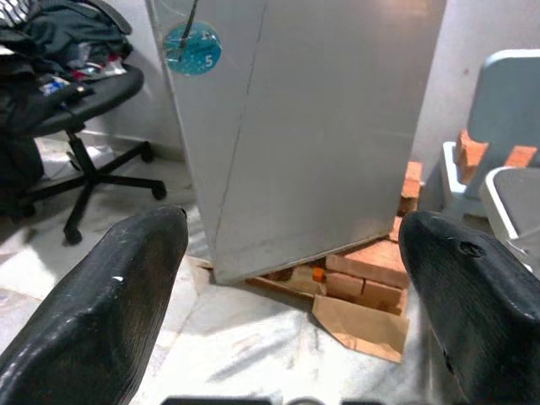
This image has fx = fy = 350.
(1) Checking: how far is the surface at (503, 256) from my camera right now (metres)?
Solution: about 0.068 m
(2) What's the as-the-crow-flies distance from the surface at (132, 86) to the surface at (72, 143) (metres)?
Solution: about 0.348 m
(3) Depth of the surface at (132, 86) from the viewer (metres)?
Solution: about 1.093 m
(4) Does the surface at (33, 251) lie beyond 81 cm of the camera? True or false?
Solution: true
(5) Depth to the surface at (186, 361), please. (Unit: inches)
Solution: about 33.0 in
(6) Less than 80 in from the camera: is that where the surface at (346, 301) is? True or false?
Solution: true
